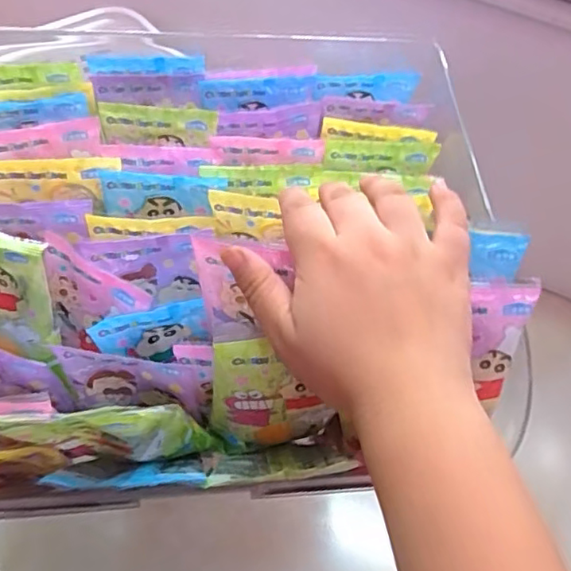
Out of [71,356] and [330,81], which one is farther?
[330,81]

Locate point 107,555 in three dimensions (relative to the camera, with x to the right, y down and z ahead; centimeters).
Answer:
(-17.9, 26.9, 60.7)

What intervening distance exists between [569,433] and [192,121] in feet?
1.937

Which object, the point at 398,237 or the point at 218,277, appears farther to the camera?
the point at 218,277

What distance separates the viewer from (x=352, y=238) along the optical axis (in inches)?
10.41

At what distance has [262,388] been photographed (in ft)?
0.977

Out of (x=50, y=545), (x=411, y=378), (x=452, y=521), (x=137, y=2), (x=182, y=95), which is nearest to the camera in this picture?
(x=452, y=521)

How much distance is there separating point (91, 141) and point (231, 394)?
0.633 feet

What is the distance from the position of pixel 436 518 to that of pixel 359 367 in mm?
61

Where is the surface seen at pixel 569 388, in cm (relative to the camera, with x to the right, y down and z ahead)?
(34.3, 12.3, 73.4)

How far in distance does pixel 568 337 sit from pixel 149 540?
21.23 inches

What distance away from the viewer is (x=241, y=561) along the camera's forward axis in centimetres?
60.1

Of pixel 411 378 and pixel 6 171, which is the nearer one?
pixel 411 378

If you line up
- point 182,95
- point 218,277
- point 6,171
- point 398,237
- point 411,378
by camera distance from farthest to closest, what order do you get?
point 182,95, point 6,171, point 218,277, point 398,237, point 411,378

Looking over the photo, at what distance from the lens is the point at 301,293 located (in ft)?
0.858

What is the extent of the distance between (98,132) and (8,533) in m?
0.452

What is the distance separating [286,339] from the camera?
26.1cm

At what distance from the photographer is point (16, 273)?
331 millimetres

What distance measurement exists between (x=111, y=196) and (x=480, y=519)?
27.5cm

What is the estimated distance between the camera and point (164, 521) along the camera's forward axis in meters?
0.619

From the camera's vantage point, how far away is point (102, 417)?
0.252 metres

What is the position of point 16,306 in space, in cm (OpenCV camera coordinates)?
(-15.9, 1.2, 34.6)

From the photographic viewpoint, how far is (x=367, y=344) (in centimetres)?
24.6
